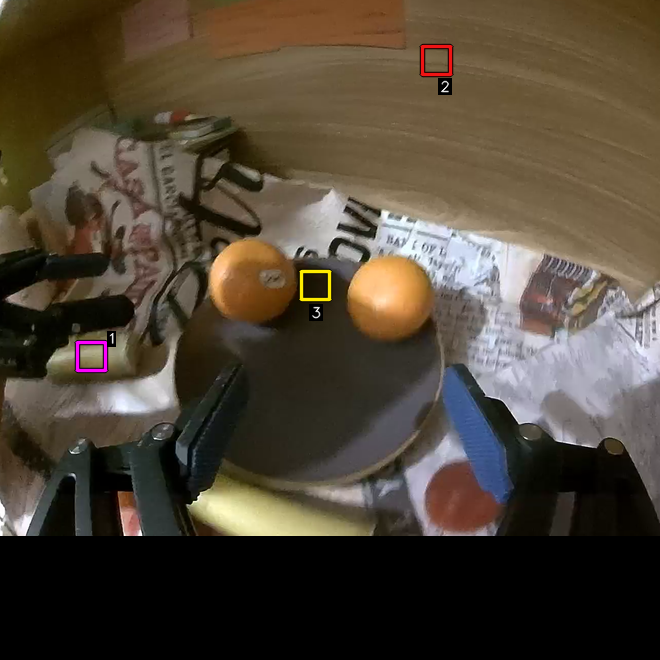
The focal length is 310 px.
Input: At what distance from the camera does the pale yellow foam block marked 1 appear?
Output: 8.0 inches.
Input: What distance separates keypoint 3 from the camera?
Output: 10.7 inches.
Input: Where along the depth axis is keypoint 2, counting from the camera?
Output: 8.0 inches.
